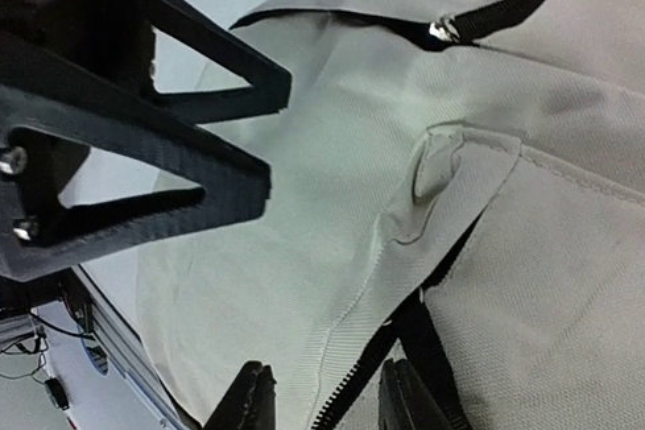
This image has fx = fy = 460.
to line up with the gripper, the bag fabric at x=596, y=309 should go in the frame to the left.
For the bag fabric at x=596, y=309 to get to the black zipper at x=462, y=29, it must be dragged across the image to the left.
Vertical direction in the photo, the black zipper at x=462, y=29 to the bag fabric at x=596, y=309: down.
